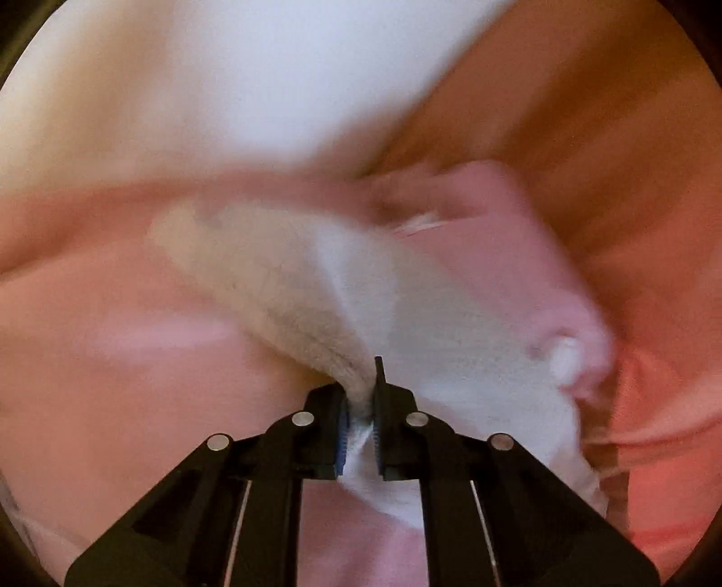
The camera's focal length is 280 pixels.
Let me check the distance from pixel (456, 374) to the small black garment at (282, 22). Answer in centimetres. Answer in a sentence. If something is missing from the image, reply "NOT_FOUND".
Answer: NOT_FOUND
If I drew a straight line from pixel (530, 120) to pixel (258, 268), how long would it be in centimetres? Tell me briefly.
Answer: Somewhere around 20.9 cm.
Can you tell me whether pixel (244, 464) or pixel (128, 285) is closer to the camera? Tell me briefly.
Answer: Closer: pixel (244, 464)
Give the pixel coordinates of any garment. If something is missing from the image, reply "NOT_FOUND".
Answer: (315, 306)
